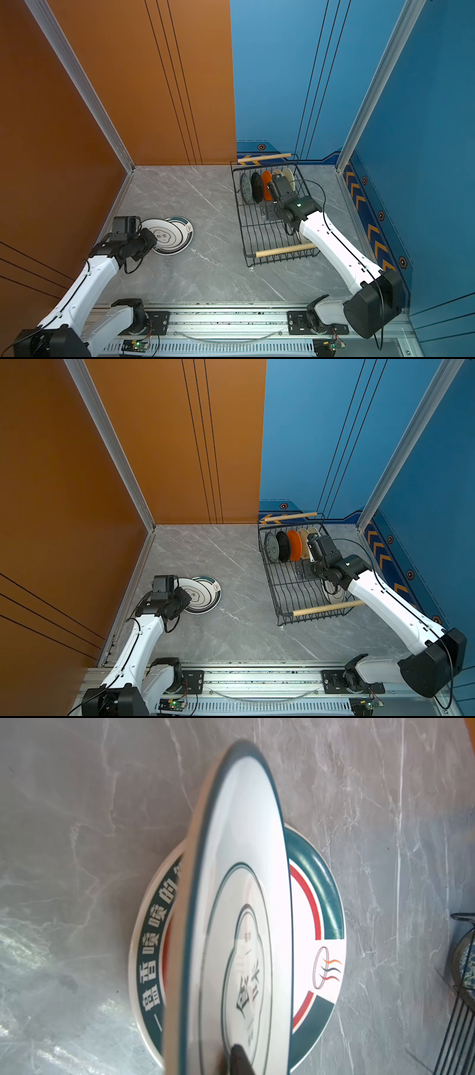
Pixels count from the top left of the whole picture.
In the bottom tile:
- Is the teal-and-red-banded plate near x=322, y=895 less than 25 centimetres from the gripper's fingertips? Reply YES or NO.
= YES
